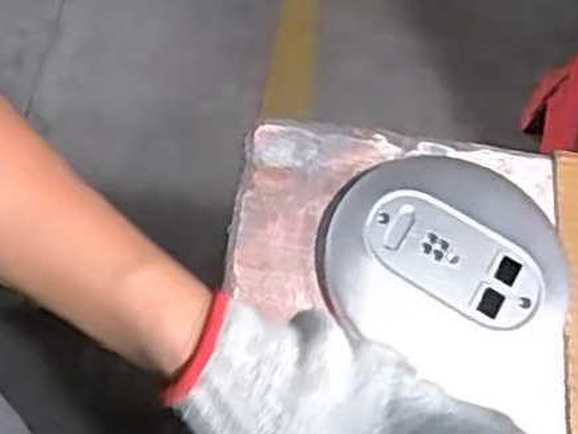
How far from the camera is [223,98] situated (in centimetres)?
129.2

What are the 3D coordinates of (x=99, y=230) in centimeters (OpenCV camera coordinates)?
(-8.5, 0.6, 36.7)

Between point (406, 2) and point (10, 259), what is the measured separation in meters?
1.096

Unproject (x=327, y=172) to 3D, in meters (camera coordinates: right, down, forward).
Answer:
(0.022, -0.027, 0.505)

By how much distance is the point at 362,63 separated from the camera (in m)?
1.373

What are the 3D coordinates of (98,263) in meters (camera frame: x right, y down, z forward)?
(-0.083, 0.020, 0.356)

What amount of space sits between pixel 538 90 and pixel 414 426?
1037mm

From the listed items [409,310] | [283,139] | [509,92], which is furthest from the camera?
[509,92]

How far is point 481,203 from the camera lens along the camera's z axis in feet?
1.598

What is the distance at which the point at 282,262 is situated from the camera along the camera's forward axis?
478 mm

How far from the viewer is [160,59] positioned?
4.424 ft

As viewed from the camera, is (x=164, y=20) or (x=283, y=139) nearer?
(x=283, y=139)

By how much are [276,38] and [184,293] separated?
3.549 ft

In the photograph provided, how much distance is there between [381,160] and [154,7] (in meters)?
0.961

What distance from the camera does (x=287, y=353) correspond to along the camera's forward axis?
347mm

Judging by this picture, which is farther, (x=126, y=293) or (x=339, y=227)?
(x=339, y=227)

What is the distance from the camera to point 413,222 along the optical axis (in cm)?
47.8

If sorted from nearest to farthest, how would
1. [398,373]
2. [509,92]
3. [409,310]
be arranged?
1. [398,373]
2. [409,310]
3. [509,92]

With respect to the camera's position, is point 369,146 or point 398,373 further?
point 369,146

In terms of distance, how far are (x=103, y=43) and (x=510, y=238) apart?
1.019 m

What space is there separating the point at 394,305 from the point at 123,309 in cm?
16.9

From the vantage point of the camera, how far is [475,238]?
1.563 feet

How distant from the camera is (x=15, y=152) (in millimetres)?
379
